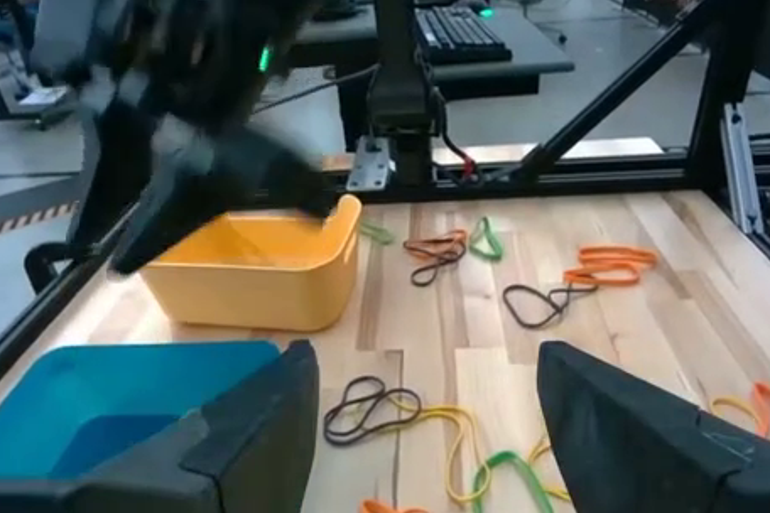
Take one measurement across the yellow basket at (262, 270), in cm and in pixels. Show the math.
Physical size: about 18.9 cm
Edges: (152, 291), (355, 259)
Size in pixels = sqrt((355 - 152)^2 + (291 - 259)^2) = 206 px
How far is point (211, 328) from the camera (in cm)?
52.1
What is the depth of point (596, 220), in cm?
63.1
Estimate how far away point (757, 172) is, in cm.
66.3
